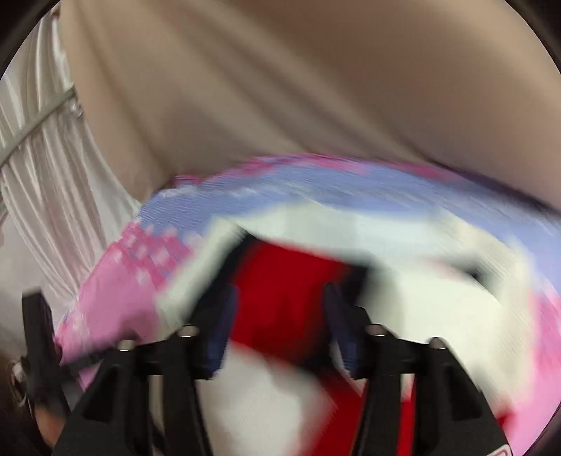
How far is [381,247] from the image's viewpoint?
22.3 centimetres

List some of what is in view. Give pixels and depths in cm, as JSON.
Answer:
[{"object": "sweater", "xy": [438, 291], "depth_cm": 16.8}]

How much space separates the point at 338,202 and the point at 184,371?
10.85 inches

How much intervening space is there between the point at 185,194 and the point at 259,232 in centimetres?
26.5

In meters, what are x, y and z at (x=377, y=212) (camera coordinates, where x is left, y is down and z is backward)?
(-0.123, -0.028, -0.255)

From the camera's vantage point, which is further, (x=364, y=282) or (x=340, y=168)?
(x=340, y=168)

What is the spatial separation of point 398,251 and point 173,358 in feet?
0.747

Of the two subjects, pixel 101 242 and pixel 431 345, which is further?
pixel 101 242

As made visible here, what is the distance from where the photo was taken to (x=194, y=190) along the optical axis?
454mm

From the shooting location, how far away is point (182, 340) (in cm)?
7.3

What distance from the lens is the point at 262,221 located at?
307 mm

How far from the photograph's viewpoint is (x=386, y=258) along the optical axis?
0.698 feet

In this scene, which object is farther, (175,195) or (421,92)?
(175,195)

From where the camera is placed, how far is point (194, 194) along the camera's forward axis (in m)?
0.444

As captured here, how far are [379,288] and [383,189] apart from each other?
0.161 meters

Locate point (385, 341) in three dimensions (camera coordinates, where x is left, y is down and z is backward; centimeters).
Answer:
(-4.4, 4.4, -7.4)

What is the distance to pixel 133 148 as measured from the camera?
0.527 meters

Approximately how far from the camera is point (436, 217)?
21.3 cm
